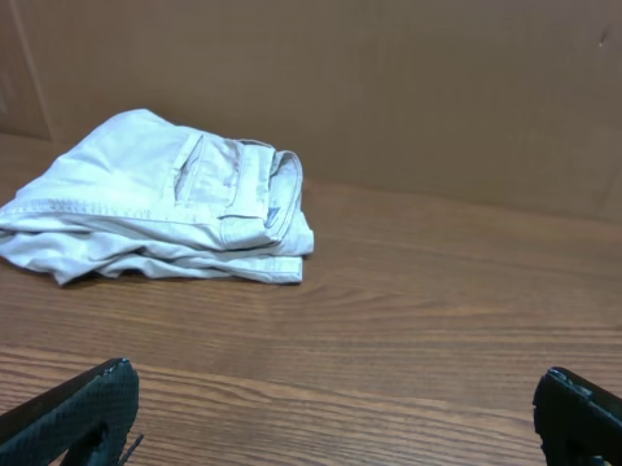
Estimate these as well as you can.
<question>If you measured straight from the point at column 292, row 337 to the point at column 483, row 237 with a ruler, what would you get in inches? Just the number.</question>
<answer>12.0</answer>
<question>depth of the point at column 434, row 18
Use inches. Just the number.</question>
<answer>19.1</answer>
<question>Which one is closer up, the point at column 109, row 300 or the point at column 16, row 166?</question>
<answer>point at column 109, row 300</answer>
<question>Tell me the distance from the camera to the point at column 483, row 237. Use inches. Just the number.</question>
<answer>20.4</answer>
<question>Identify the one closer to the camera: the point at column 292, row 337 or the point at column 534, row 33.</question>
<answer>point at column 292, row 337</answer>
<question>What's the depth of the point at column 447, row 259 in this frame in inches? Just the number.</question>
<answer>18.3</answer>
